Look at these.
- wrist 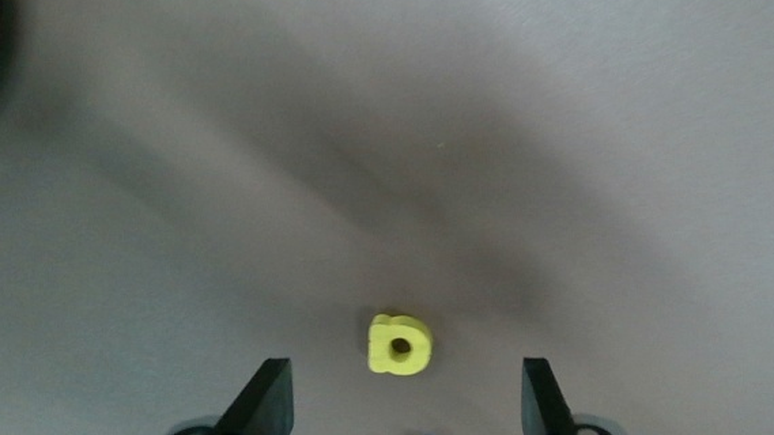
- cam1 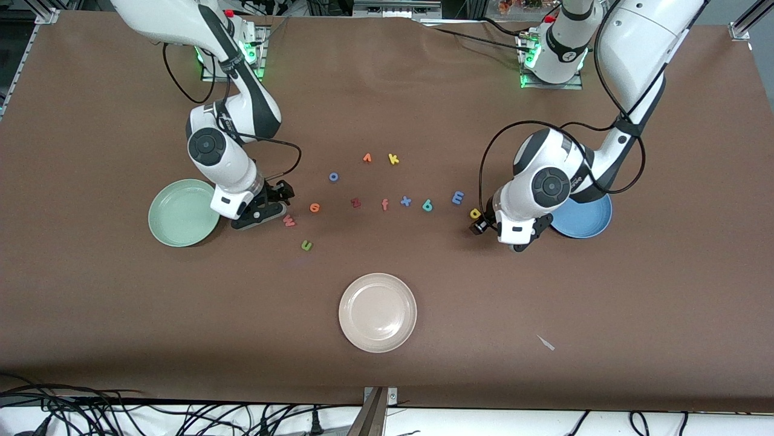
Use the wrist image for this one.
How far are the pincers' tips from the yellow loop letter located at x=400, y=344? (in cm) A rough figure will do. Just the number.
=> 6
